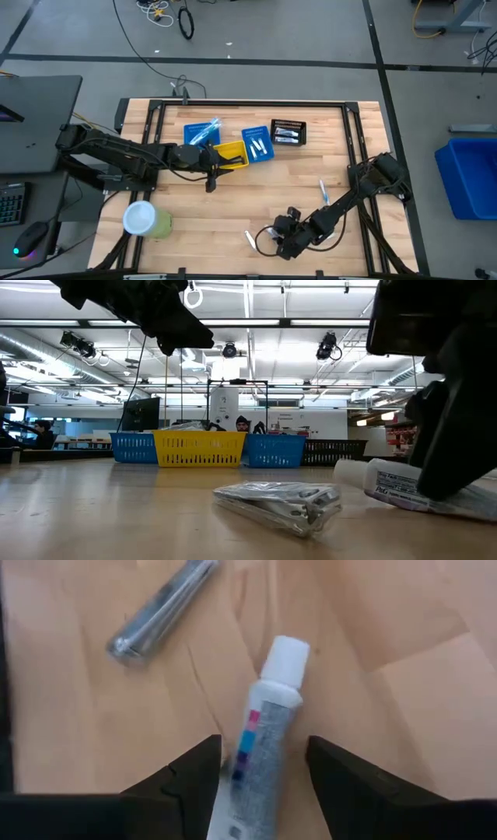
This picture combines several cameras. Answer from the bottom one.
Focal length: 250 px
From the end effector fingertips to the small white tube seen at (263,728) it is 1.3 cm.
